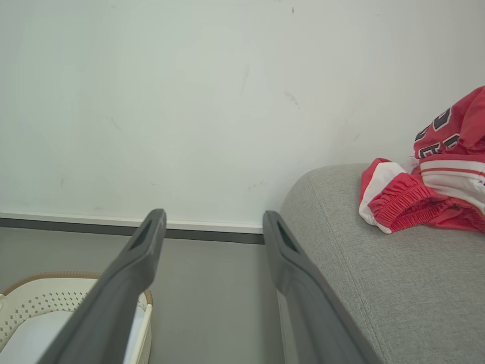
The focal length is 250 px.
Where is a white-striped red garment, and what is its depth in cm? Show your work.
Pixel: (395, 202)
Edges: (449, 228), (459, 100)
Apparent size = √((459 - 449)² + (228 - 100)²) = 128 px
True size ≈ 14.1 cm
Depth = focal length · true size / apparent size = 250 · 14.1 / 128 = 27.5 cm
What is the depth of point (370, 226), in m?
0.305
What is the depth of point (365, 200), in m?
0.324
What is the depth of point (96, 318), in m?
0.061
